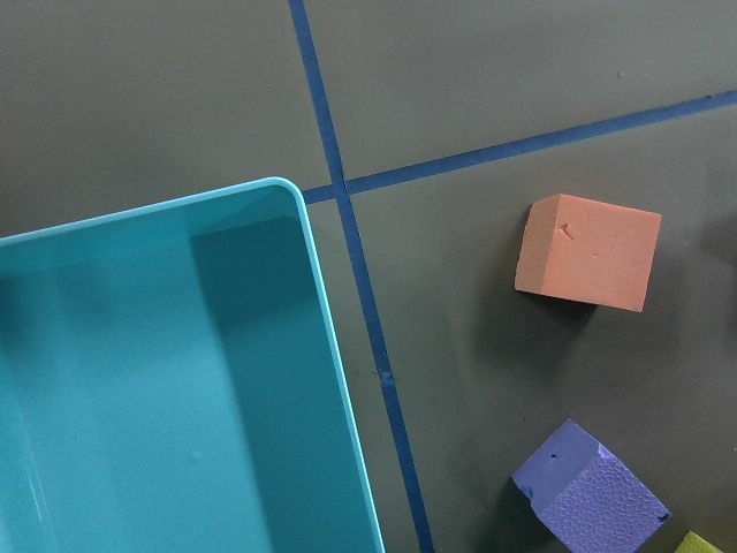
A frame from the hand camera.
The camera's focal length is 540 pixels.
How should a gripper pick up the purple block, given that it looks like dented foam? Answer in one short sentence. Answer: Grip it gently on two opposite faces so the foam isn't dented further.
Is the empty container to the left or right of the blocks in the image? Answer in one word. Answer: Left
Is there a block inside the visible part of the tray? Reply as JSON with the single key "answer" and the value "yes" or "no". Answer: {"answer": "no"}
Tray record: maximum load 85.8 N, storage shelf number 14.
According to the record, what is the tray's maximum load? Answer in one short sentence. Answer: The tray's maximum load is 85.8 N.
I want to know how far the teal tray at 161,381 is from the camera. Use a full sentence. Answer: Measured from the camera, the teal tray at 161,381 is 369 mm away.
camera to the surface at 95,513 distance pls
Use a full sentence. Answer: Seen from the camera, the surface at 95,513 lies at a depth of 372 mm.
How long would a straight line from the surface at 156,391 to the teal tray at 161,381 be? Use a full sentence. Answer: The 3D distance between the surface at 156,391 and the teal tray at 161,381 comes to 8 mm.
